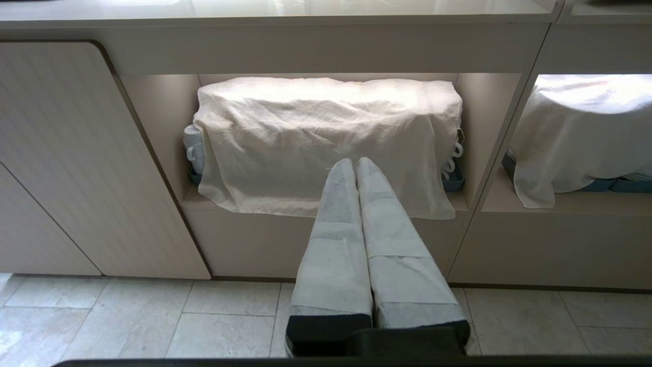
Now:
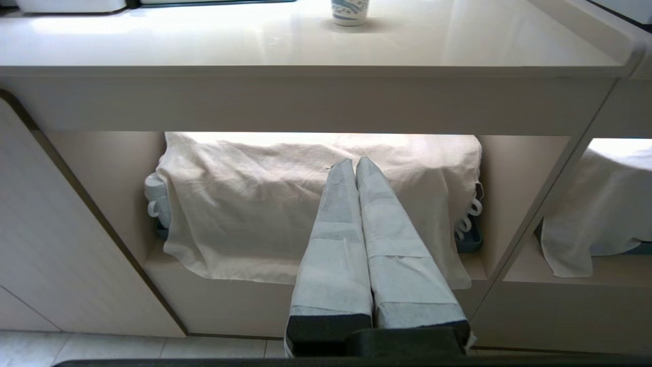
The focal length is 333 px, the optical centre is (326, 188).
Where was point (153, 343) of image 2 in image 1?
[182, 285]
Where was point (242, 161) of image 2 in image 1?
[264, 115]
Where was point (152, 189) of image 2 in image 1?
[190, 137]
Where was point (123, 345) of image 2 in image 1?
[155, 287]
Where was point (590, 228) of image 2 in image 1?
[551, 165]
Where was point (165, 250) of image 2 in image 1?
[199, 191]
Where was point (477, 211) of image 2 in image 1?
[459, 153]
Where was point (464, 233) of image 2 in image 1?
[449, 174]
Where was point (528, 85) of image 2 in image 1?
[486, 30]
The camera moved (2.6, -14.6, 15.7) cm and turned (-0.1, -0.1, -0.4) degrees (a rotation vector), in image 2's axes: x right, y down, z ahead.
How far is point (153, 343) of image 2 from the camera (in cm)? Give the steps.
In image 1: (182, 285)
Lens distortion: small
Without the rotation = (182, 285) rotated by (0.1, 0.1, 0.4) degrees = (182, 283)
Parallax in y = 283 - 343 = -60 px
Pixels from centre = 283 - 188 = 95 px
Depth = (focal length * move down - pixels from centre * move ahead) / parallax = (333 * (-14.6) - 95 * 15.7) / (-60) = (-4861.8 - 1491.5) / (-60) = -6353.3 / (-60) = 105.9 cm
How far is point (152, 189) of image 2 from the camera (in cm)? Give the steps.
In image 1: (190, 137)
Lens distortion: small
Without the rotation = (190, 137) rotated by (0.1, 0.1, 0.4) degrees = (191, 135)
Parallax in y = 135 - 189 = -54 px
Pixels from centre = 135 - 188 = -53 px
Depth = (focal length * move down - pixels from centre * move ahead) / parallax = (333 * (-14.6) - (-53) * 15.7) / (-54) = (-4861.8 - (-832.1)) / (-54) = -4029.7 / (-54) = 74.6 cm
